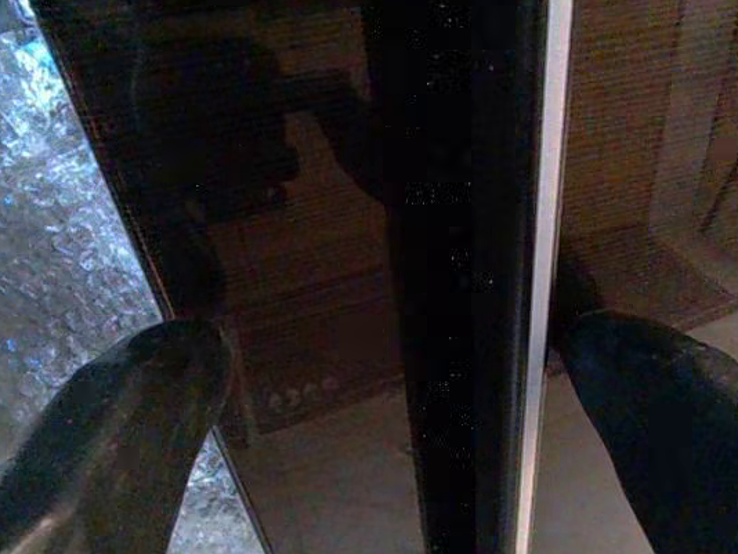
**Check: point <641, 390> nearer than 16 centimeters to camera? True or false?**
True

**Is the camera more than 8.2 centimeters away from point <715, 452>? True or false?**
False

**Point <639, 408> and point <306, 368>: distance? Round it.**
Looks like 6 centimeters.

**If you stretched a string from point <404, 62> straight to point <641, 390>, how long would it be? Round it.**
That's roughly 6 centimeters.

